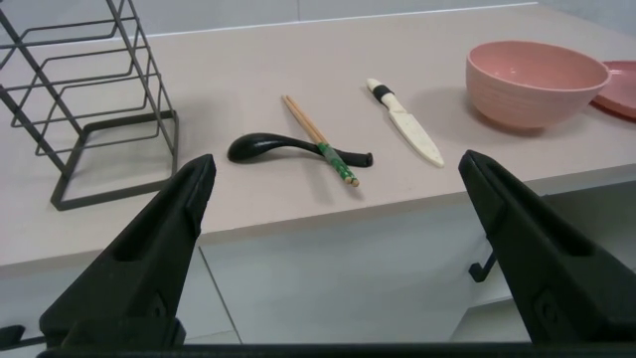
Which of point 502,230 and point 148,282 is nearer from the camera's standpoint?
point 148,282

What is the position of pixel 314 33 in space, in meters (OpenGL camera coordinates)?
(-0.005, 0.321, -0.698)

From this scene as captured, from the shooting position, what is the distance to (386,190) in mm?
325

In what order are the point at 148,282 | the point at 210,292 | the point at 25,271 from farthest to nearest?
the point at 210,292 → the point at 25,271 → the point at 148,282

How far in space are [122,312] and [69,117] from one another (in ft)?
1.266

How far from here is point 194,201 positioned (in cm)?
10.6

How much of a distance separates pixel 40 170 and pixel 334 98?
0.371m

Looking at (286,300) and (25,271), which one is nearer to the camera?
(25,271)

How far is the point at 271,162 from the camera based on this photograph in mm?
363

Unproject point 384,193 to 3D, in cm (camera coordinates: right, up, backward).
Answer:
(6.6, -1.0, -32.3)

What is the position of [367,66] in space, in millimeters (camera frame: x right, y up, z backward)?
(86, 200, -558)

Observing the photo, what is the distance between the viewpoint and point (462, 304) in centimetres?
53.8

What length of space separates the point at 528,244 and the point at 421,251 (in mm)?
324

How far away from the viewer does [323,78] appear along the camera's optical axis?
527 mm

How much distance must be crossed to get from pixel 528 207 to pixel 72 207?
0.383 m

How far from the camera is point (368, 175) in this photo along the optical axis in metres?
0.343

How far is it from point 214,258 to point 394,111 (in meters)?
0.281

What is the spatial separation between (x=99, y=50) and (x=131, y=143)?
39.2 centimetres

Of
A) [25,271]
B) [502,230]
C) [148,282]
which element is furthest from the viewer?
[25,271]

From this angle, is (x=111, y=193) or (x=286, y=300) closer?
(x=111, y=193)

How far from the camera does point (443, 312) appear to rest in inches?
21.51

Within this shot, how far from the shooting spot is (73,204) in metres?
0.324

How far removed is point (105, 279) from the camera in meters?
0.073
